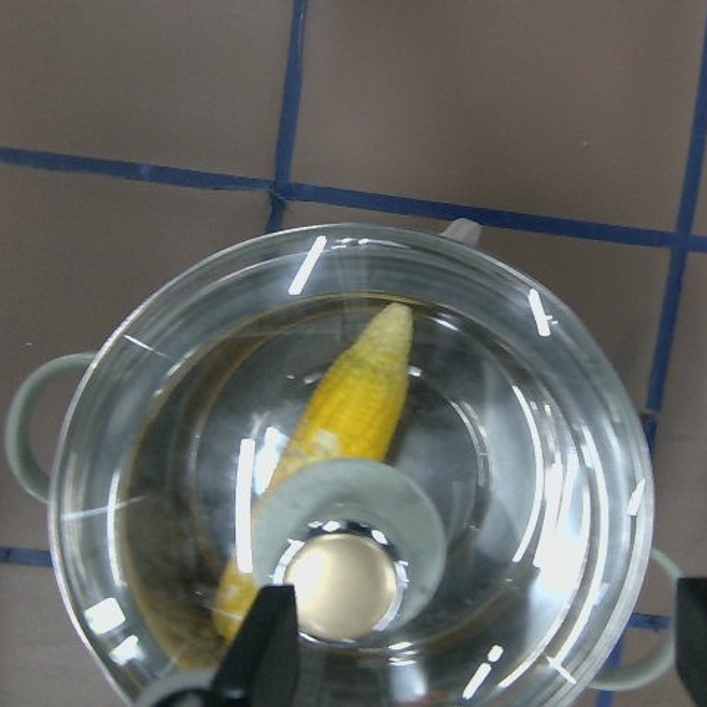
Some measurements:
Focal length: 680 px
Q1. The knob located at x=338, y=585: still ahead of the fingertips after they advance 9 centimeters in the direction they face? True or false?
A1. False.

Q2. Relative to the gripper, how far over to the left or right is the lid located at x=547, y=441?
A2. Roughly 4.3 centimeters to the right.

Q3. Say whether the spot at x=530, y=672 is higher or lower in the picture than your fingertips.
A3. In the picture, the spot at x=530, y=672 appears lower than the fingertips.

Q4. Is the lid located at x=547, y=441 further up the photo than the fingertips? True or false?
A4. True.

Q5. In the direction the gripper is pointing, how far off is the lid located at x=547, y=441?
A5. Close to 17.5 centimeters.

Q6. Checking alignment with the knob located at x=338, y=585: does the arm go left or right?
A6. Left, I think.

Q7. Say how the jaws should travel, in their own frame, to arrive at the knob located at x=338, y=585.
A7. It's 4.2 centimeters to the left, 2.1 centimeters down and 5.4 centimeters forward in the gripper's frame.

